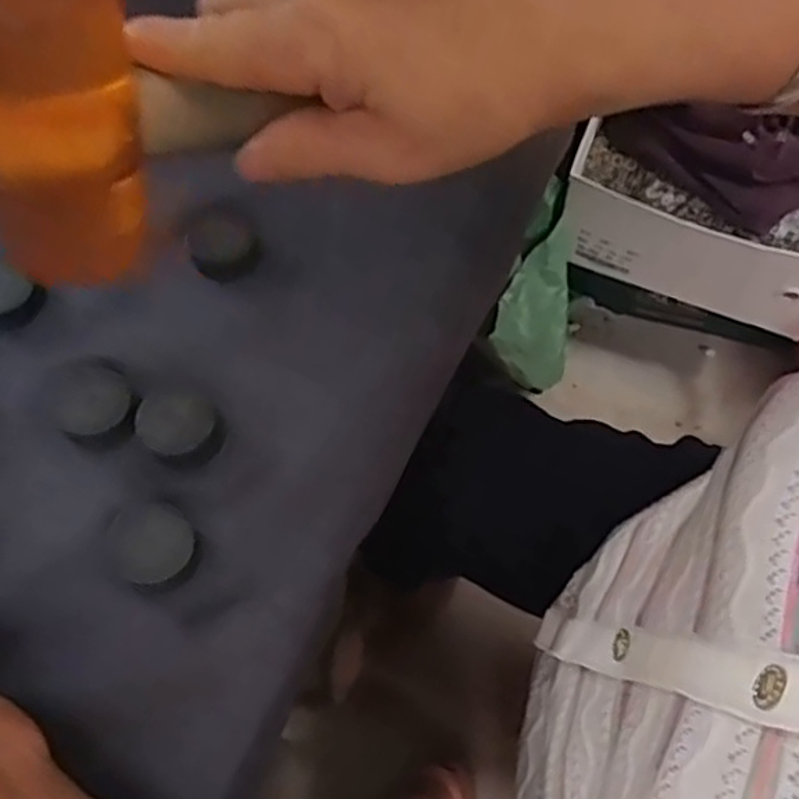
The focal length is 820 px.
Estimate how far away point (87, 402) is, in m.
0.349
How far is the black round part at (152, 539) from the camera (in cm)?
32.4
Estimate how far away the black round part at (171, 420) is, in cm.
35.0
